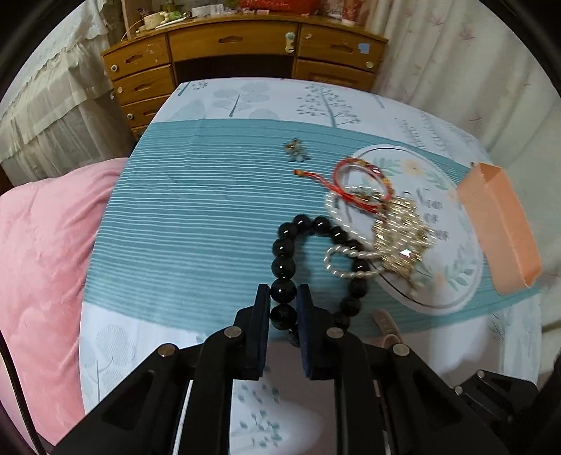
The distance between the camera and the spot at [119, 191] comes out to one hundred seventy-five millimetres.
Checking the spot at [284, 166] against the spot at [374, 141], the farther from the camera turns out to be the spot at [374, 141].
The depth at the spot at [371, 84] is six hundred eighty-six millimetres.
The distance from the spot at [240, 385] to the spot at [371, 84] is one thousand thirty-one millimetres.
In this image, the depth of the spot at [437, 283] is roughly one hundred fifty-eight millimetres.
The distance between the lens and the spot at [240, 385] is one hundred nineteen millimetres.
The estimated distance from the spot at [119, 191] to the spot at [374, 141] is two hundred ninety-seven millimetres.
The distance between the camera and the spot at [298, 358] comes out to one hundred thirty millimetres.
